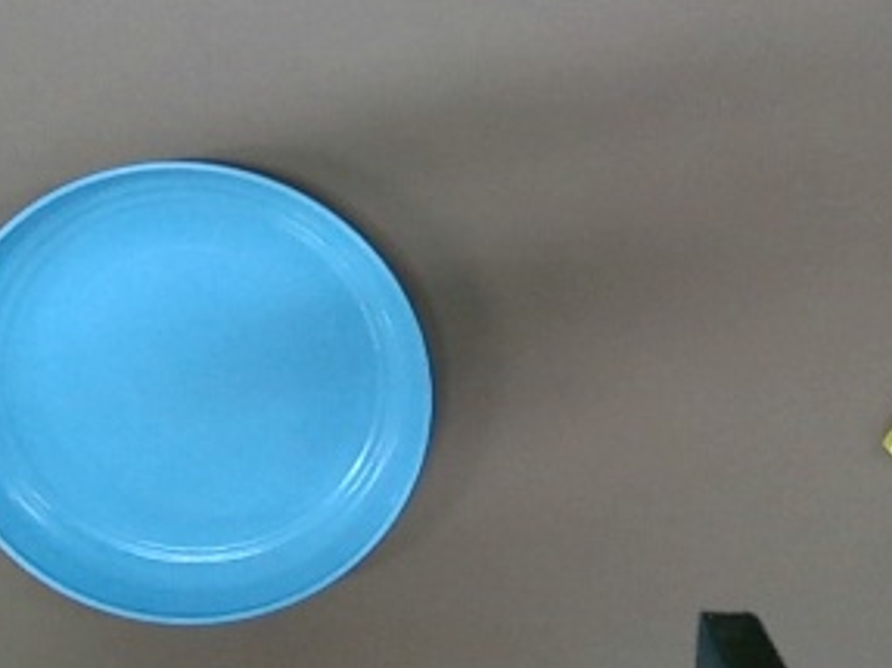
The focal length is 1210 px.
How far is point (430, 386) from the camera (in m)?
0.482
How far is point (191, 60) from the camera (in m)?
0.476
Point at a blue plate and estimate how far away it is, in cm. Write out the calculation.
Position in the image: (184, 365)
Edges: (183, 163), (183, 622)
Size in the image = 622 - 163 = 459 px
Real size ~ 19.4 cm
Distance from the camera = focal length * real size / size in the image = 1210 * 19.4 / 459 = 51.1 cm
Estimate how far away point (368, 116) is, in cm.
48.5
